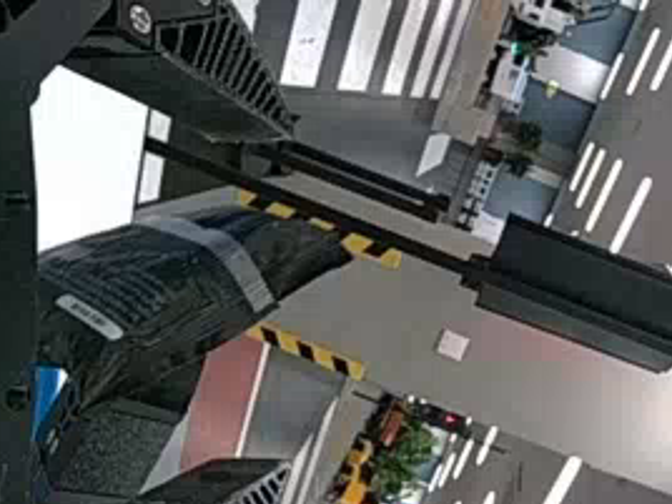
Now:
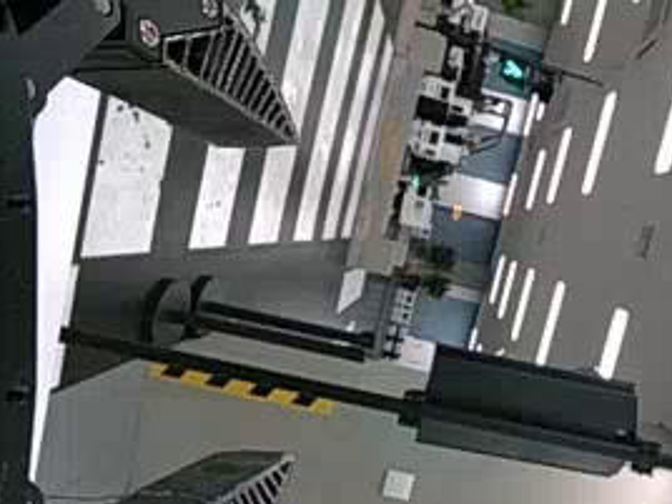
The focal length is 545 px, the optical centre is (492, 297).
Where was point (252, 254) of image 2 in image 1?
[340, 100]
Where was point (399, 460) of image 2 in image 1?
[457, 321]
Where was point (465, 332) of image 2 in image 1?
[540, 216]
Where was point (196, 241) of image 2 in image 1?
[287, 77]
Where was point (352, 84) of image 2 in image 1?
out of view
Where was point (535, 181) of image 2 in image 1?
[642, 64]
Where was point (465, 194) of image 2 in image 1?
[563, 69]
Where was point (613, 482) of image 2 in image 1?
[660, 379]
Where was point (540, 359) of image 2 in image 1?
[612, 250]
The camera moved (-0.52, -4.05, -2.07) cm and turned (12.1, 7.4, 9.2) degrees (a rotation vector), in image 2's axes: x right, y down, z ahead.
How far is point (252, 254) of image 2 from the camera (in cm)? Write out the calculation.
Same point in image 1: (340, 100)
Lens distortion: small
With the camera's turn undone = (340, 100) rotated by (-12.1, -7.4, -9.2) degrees = (249, 248)
Shift in y = 248 − 254 = -6 px, too small to triangulate
Depth ≈ 306.4 cm
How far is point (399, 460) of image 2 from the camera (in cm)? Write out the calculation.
Same point in image 1: (457, 321)
Lens distortion: small
With the camera's turn undone = (457, 321) rotated by (-12.1, -7.4, -9.2) degrees = (397, 452)
Shift in y = 452 − 460 = -8 px, too small to triangulate
Depth ≈ 234.6 cm
